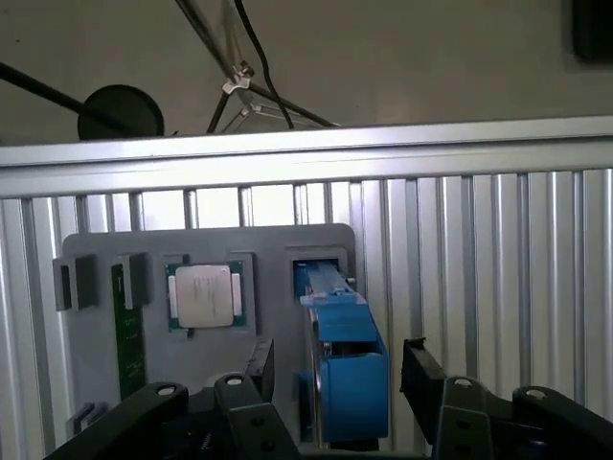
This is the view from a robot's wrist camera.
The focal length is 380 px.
the point at (530, 43) depth (from camera) (centimeters) = 107.1
the point at (349, 255) compared to the point at (57, 136), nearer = point at (349, 255)
depth reading for the square silver chip near (205, 294) (centimeters) = 25.1
farther target (the green memory stick near (128, 336), the point at (489, 72)) = point at (489, 72)
lens-to-point at (546, 228) distance (centimeters) = 27.4
the point at (238, 247) z-depth (centimeters) = 26.1
camera depth of the point at (462, 332) (centimeters) = 27.4
